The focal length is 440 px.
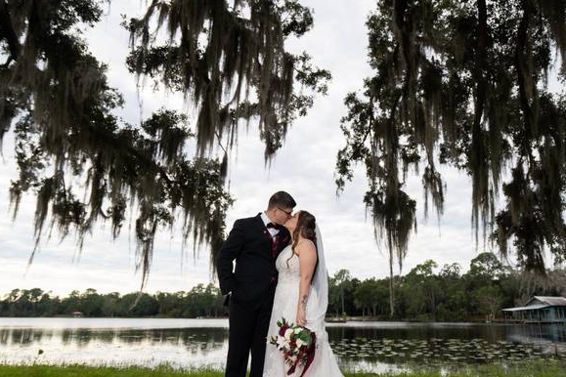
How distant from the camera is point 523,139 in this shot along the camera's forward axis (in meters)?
8.13

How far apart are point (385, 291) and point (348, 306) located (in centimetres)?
1274

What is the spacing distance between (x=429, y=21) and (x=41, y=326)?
53528mm

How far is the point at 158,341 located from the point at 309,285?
75.8 feet

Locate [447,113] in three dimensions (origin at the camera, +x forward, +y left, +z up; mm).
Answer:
(7427, -2895, 1308)

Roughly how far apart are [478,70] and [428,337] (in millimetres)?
22446

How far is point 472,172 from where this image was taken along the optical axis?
742 cm

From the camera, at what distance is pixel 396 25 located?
659 centimetres

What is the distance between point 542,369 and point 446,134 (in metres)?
7.27

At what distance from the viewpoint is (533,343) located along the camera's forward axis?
20427mm

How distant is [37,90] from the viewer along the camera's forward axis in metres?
8.01

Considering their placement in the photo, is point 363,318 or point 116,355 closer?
point 116,355

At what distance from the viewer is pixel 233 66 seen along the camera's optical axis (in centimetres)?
727

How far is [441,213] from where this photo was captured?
8.01m

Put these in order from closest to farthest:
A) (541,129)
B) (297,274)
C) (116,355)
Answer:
(297,274)
(541,129)
(116,355)

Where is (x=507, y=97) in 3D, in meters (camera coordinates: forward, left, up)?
(7.47, -4.05, 1.64)

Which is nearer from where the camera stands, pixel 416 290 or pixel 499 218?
pixel 499 218

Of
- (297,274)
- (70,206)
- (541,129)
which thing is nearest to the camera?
(297,274)

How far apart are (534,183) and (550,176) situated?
60.9 inches

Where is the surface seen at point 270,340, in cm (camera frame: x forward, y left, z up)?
(385, 9, -129)

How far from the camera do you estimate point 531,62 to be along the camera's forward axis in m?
6.58

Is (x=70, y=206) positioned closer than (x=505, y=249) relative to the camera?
No

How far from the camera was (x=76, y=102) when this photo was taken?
823 cm
